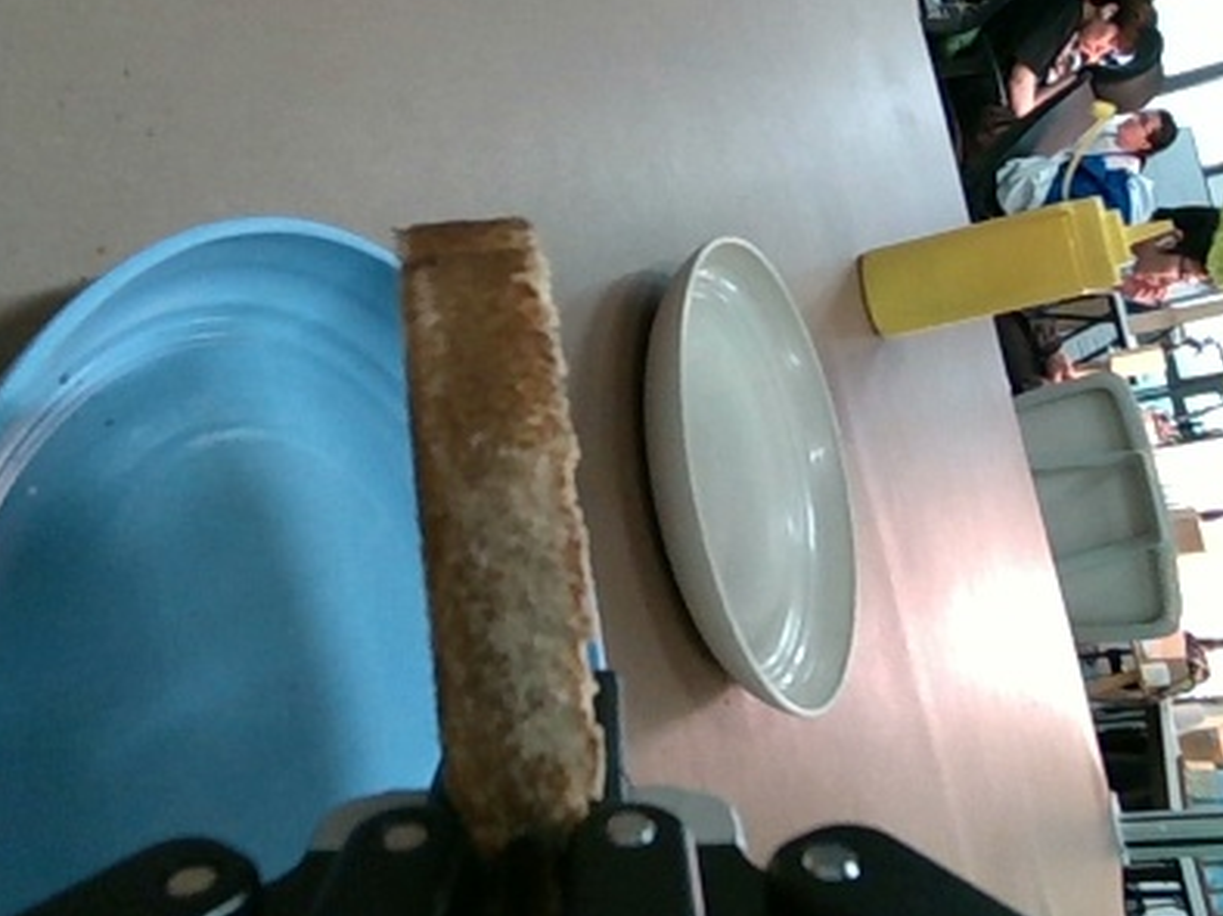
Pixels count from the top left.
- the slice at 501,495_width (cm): 1.7
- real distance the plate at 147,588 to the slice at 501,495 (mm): 124
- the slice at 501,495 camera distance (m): 0.125
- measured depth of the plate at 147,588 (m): 0.219
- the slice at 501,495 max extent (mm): 65
